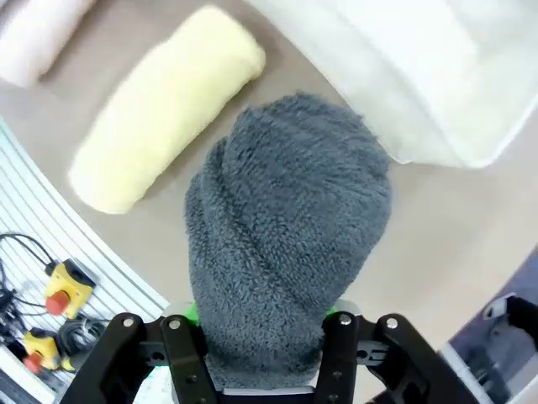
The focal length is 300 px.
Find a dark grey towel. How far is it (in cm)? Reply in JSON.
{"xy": [288, 198], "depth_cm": 8.8}
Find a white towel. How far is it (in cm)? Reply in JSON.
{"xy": [34, 37], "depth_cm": 20.7}
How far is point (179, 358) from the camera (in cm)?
8.2
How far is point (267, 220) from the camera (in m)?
0.090
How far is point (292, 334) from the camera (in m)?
0.096
